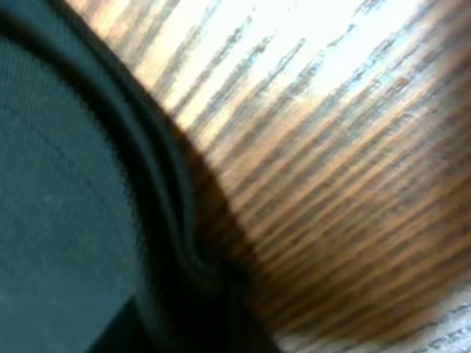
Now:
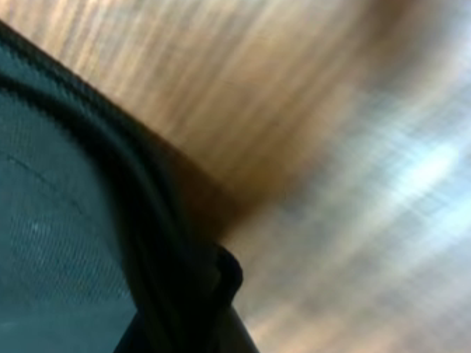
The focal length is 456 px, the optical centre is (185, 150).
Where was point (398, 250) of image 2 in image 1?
out of view
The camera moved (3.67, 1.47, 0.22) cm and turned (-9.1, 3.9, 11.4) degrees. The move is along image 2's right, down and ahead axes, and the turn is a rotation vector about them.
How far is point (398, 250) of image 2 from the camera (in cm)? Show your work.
In image 1: out of view, so can't triangulate
Estimated depth ≈ 8.7 cm
